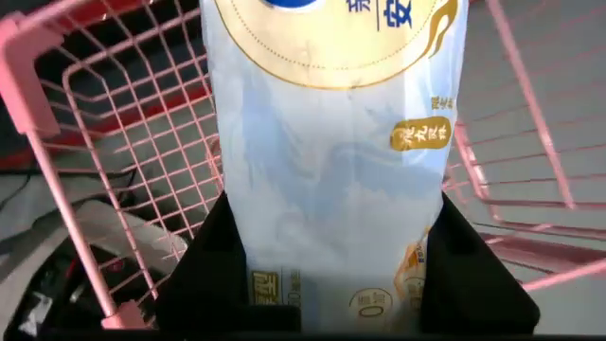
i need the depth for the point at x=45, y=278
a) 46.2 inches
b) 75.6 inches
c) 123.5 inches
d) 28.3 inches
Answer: d
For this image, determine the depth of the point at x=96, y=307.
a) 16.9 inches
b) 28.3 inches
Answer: b
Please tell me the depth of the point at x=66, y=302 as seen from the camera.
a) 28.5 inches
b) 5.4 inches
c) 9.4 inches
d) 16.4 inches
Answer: a
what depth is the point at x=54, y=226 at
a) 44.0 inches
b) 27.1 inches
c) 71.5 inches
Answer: b
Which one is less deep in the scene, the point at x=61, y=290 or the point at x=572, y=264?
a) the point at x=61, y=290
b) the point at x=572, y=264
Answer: b
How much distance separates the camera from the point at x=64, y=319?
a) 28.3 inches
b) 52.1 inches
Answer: a
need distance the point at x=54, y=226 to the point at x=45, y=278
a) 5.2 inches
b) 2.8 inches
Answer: a
